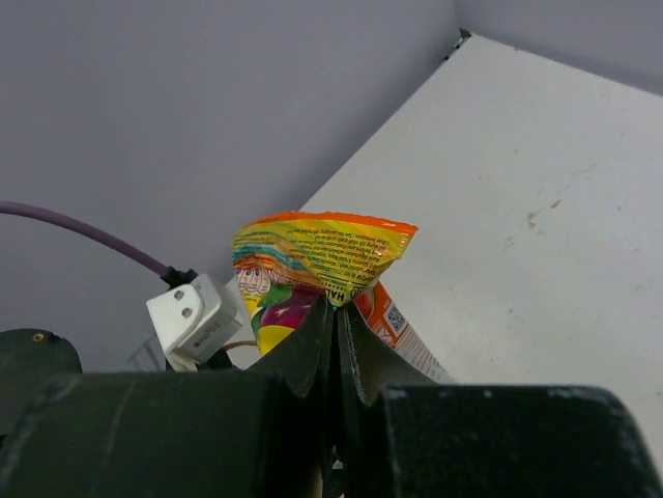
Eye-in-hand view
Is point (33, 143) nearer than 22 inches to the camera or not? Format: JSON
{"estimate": true}

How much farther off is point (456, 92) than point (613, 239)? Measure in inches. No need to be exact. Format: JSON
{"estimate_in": 7}

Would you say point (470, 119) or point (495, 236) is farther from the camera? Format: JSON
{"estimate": "point (470, 119)"}

